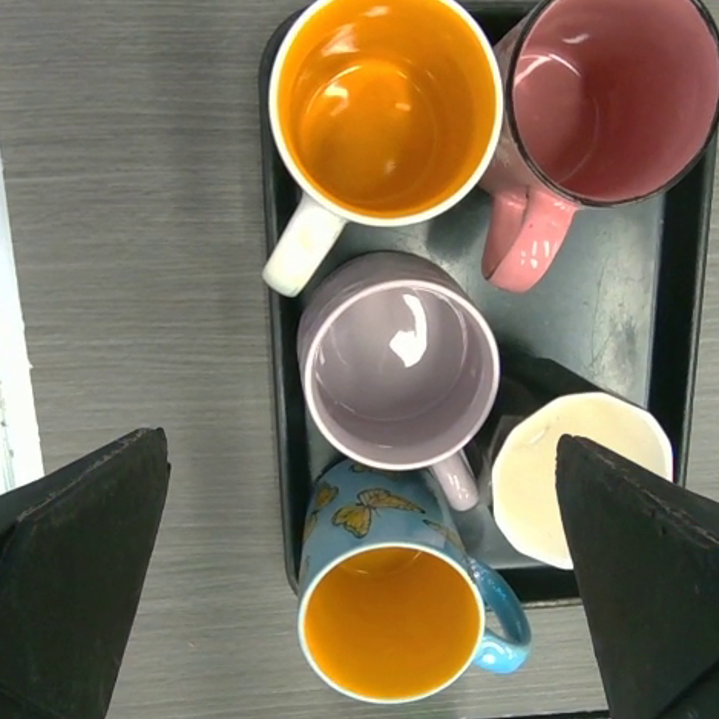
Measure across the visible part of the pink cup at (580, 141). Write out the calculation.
Real size ≈ 8.1 cm
Endpoints: (500, 141), (709, 141)
Size in the image = 709 - 500 = 209 px
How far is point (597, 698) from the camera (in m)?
0.46
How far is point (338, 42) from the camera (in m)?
0.30
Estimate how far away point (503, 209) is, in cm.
34.0
